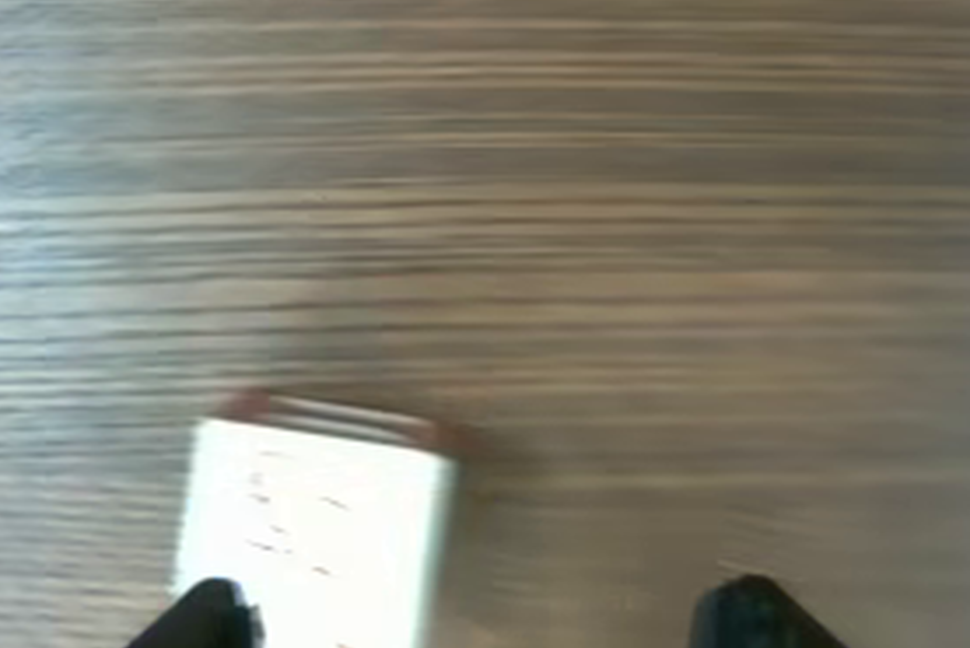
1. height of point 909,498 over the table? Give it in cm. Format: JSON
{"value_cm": 0.0}
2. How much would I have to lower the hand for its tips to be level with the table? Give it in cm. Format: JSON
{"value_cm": 7.7}
